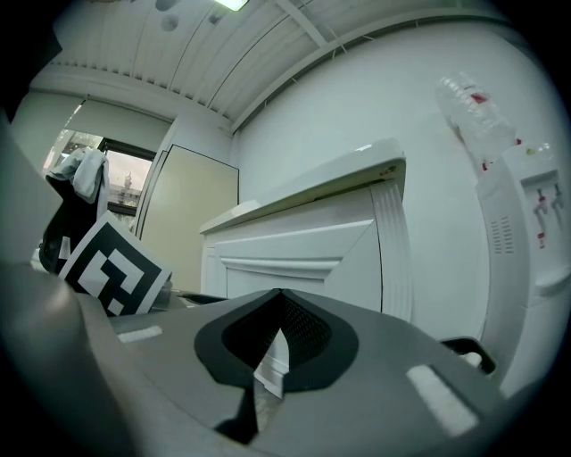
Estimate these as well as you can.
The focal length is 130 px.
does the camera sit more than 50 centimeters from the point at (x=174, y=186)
yes
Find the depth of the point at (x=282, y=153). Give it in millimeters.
1171 millimeters
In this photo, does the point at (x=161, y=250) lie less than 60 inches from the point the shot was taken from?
yes
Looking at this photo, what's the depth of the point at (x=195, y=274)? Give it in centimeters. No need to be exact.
103 centimeters
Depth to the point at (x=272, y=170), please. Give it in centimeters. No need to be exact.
123 centimeters
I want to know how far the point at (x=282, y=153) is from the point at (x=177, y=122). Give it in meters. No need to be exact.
1.86 meters
